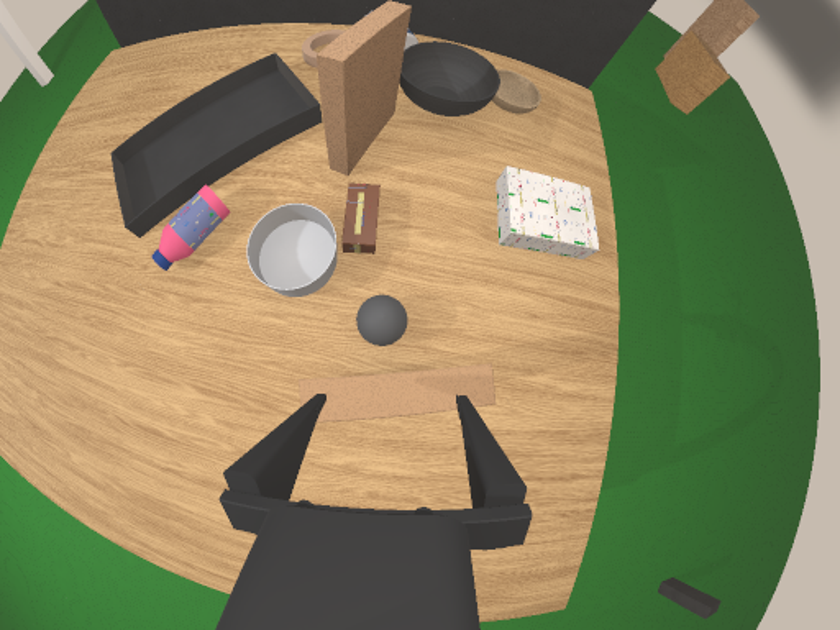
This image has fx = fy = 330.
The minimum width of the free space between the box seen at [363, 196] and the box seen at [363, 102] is 30 millimeters.
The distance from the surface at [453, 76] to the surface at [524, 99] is 137 millimeters.
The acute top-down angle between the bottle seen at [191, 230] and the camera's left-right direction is 50 degrees.
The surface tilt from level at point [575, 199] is 0 degrees.
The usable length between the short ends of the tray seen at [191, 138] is 323 millimeters.
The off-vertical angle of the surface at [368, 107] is 0 degrees.
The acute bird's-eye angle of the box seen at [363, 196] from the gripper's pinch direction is 89 degrees.
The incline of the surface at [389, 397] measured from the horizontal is 0 degrees.
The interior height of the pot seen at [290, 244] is 37 millimeters.
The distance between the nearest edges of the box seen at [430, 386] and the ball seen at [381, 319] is 31 millimeters.
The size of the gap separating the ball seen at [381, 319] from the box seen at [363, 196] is 60 millimeters.
